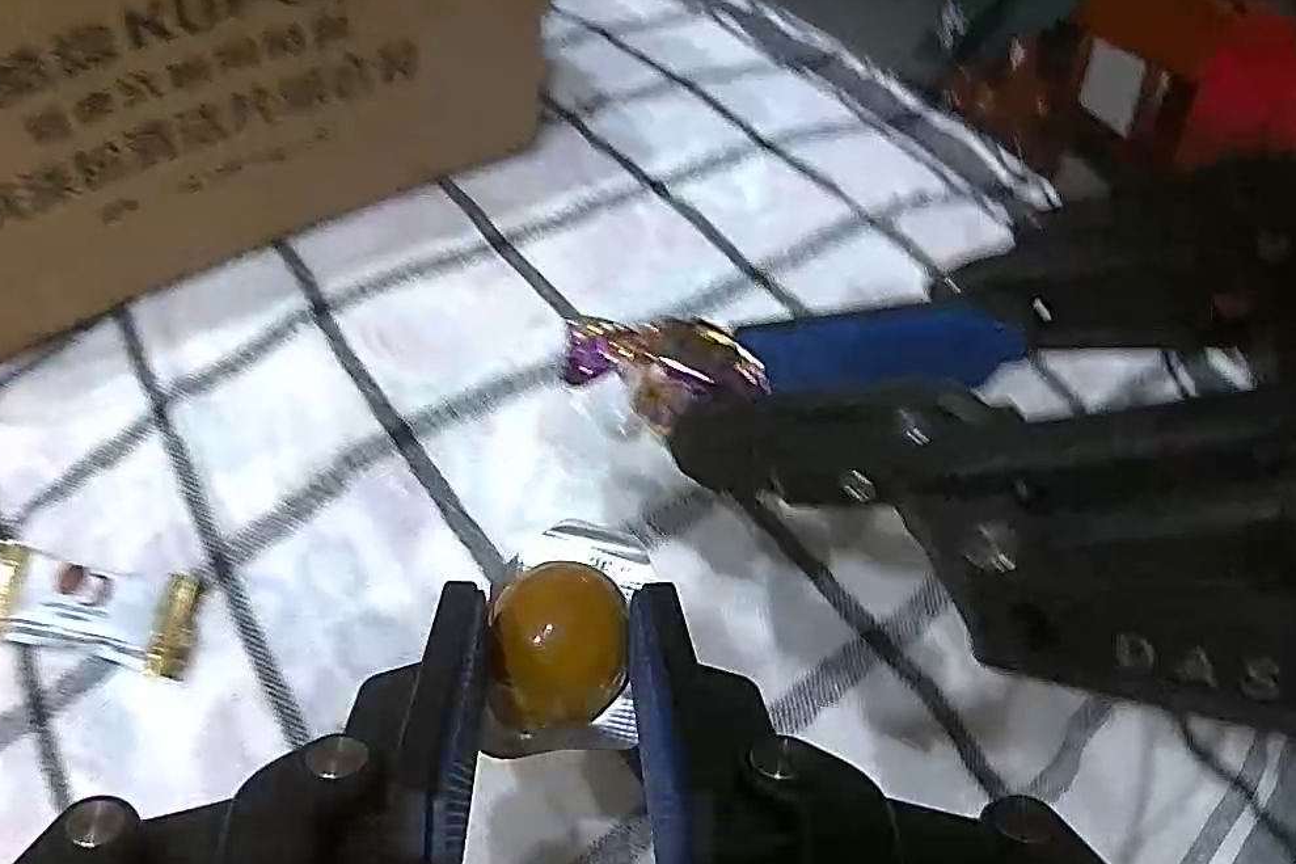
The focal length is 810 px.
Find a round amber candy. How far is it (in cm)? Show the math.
Location: (562, 615)
Edge pixels: (552, 561), (572, 724)
Apparent size = √((572 − 552)² + (724 − 561)²) = 164 px
Actual size ≈ 2.7 cm
Depth = focal length × actual size ÷ apparent size = 810 × 2.7 ÷ 164 = 13.3 cm
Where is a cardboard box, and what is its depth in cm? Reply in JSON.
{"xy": [110, 29], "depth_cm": 16.1}
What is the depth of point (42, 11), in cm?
14.5
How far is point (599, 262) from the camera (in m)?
0.25
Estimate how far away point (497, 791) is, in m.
0.15
